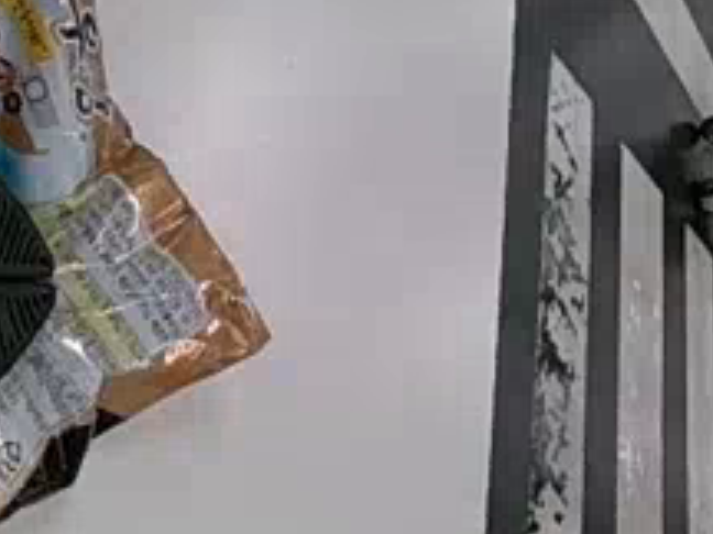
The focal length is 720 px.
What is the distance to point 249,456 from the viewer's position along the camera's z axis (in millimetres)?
294

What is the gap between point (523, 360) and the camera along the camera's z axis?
2108 millimetres

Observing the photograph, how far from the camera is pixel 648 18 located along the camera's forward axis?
11.220ft

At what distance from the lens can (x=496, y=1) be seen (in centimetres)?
51.4

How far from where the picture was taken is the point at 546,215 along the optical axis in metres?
2.339

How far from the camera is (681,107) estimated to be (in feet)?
12.311

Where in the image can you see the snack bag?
[176, 215]

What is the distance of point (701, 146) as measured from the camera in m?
3.935
